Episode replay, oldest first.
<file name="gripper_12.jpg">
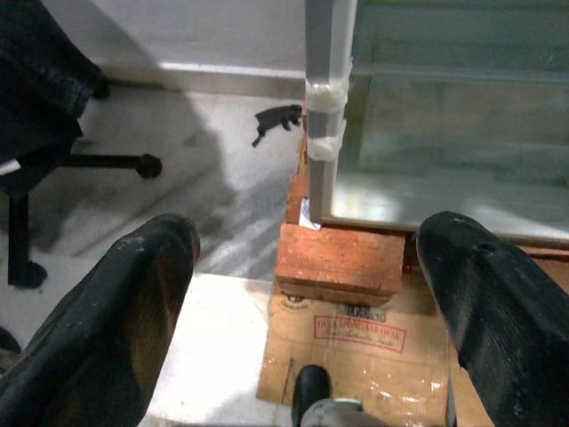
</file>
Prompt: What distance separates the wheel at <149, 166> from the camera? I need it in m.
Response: 0.856 m

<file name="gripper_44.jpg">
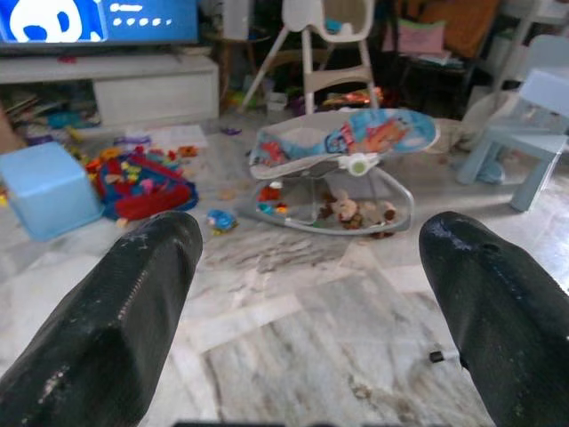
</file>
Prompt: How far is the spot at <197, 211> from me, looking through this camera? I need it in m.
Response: 1.292 m

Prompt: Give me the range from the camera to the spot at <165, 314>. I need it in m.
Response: 0.077 m

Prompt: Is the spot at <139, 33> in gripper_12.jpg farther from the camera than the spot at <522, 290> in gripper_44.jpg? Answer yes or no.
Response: Yes

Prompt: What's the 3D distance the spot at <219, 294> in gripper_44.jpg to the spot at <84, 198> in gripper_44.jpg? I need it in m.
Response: 0.561 m

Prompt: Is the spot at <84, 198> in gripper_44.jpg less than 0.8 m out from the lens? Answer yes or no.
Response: No

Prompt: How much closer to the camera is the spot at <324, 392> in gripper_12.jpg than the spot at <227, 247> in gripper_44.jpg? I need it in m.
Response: 0.508 m

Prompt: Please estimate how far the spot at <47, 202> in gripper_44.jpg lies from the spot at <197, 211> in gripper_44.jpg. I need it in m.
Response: 0.455 m

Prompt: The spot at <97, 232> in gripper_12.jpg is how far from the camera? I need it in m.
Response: 0.850 m

